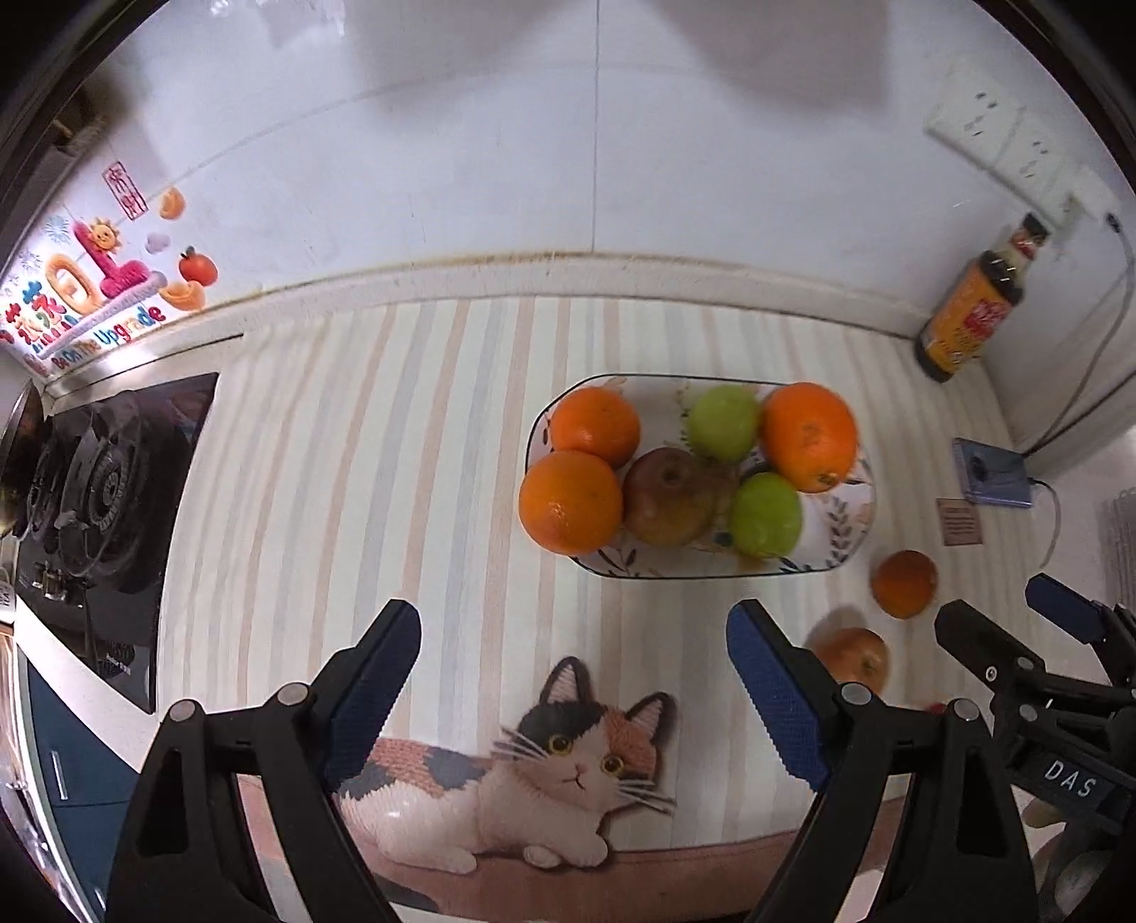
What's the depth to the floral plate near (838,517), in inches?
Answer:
11.8 inches.
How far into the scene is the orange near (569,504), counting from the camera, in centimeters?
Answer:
24.3 centimeters.
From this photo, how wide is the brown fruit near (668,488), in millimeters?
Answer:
59 millimeters.
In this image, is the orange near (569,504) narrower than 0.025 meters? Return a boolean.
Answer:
False
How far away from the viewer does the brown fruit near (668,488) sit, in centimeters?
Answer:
25.6 centimeters.
